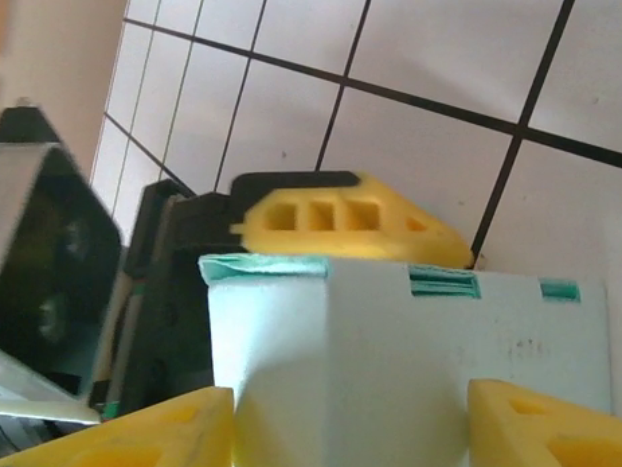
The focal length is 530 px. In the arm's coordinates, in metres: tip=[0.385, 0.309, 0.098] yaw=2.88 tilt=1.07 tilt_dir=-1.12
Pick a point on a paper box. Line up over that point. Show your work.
Paper box: pixel (367, 385)
Spot straight below the gripper: (351, 411)
Offset right in the image: about 0.013 m
Offset up in the image: about 0.005 m
Image right, in the arm's axes = (cos(yaw), sin(yaw)) = (cos(2.88), sin(2.88)) = (-0.966, 0.259)
Image up, in the arm's axes = (-sin(yaw), cos(yaw)) = (-0.259, -0.966)
Move = offset right * image right + offset up * image up = 0.013 * (-0.966, 0.259) + 0.005 * (-0.259, -0.966) = (-0.014, -0.001) m
Goal = tip + move = (0.385, 0.309) + (-0.014, -0.001) = (0.371, 0.308) m
Length of the move = sqrt((-0.014)^2 + (-0.001)^2) = 0.014 m
Lined up already (within 0.02 m)? 0.014 < 0.02, so yes
